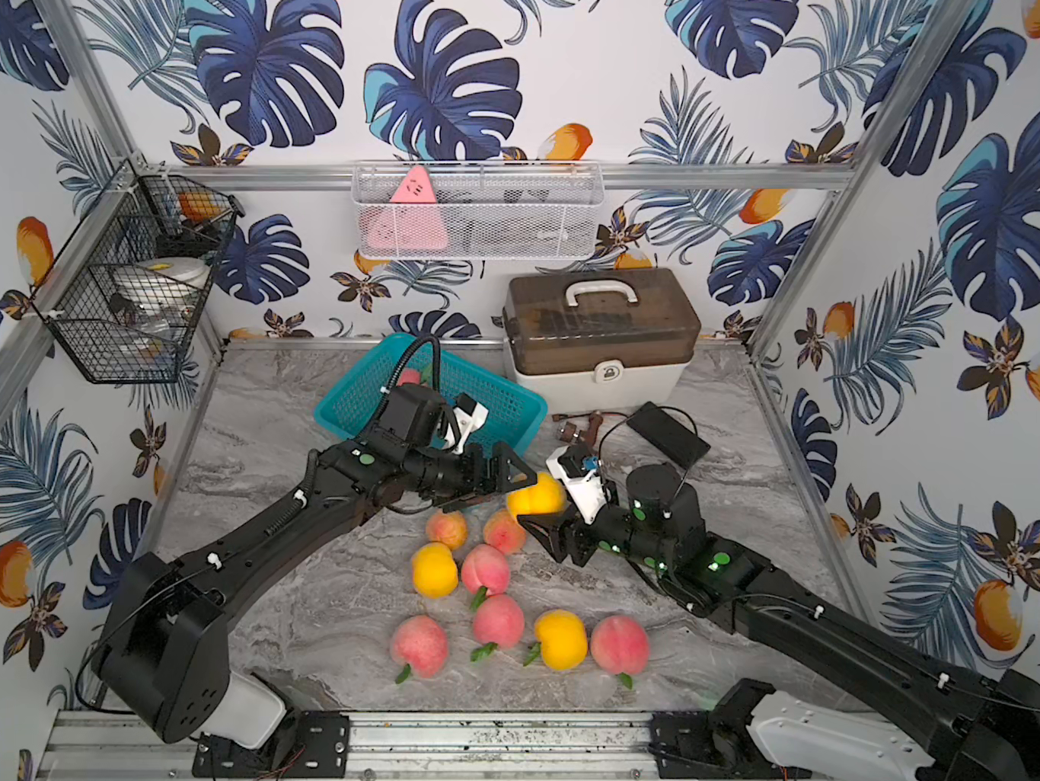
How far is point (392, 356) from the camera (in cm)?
111.8
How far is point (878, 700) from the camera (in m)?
0.470
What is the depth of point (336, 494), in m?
0.557
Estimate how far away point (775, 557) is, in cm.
94.7
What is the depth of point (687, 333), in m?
1.002
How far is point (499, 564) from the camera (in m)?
0.859
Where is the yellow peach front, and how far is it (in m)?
(563, 637), 0.802 m
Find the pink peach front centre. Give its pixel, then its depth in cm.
(498, 620), 80.6 cm
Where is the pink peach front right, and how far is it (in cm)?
(621, 647), 78.0 cm
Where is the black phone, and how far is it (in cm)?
(684, 448), 106.0 cm
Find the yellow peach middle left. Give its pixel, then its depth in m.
(435, 573), 0.858 m
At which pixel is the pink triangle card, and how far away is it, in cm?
(405, 232), 90.4 cm
